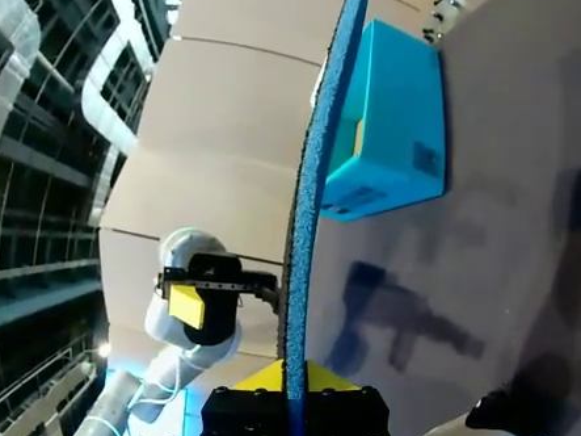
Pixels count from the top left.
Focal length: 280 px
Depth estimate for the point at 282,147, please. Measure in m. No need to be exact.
about 1.85 meters
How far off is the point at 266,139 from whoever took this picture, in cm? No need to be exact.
about 182 centimeters
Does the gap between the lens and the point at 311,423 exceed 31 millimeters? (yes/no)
yes
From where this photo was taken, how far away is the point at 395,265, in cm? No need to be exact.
about 43 centimeters
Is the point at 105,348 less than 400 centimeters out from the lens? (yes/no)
no
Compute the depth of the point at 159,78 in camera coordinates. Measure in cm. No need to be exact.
about 160 centimeters
